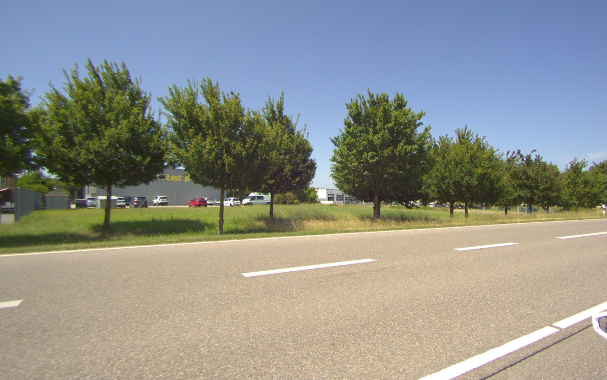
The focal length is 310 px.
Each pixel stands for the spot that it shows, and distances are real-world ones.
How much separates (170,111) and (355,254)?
10.9 meters

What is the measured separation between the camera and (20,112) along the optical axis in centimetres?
1058

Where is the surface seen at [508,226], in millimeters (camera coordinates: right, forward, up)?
(9231, 14174, -1504)

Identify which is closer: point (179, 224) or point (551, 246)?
point (551, 246)

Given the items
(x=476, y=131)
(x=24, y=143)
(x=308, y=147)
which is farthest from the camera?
(x=476, y=131)

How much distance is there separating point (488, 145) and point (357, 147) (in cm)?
1264

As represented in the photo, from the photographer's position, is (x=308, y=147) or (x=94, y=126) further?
(x=308, y=147)

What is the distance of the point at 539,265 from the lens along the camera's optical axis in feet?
21.8

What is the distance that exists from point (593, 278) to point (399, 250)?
363cm

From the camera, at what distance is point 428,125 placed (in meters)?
19.4

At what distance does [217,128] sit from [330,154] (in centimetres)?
857

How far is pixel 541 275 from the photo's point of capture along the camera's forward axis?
5.77 meters

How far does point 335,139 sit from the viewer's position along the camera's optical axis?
835 inches

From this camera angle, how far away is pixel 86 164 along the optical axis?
14.2m

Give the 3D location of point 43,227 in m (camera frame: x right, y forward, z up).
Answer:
(-13.20, 15.69, -1.71)

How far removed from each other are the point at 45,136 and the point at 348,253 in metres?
15.0

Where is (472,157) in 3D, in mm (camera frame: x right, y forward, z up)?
(12347, 23116, 2450)

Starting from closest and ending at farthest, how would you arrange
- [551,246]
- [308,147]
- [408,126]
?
[551,246]
[408,126]
[308,147]

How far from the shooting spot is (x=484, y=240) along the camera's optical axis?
9.92 meters

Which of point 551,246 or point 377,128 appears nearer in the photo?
point 551,246

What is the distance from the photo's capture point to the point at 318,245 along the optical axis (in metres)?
8.27

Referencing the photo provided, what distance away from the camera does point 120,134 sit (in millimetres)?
14708

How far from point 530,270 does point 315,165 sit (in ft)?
54.4
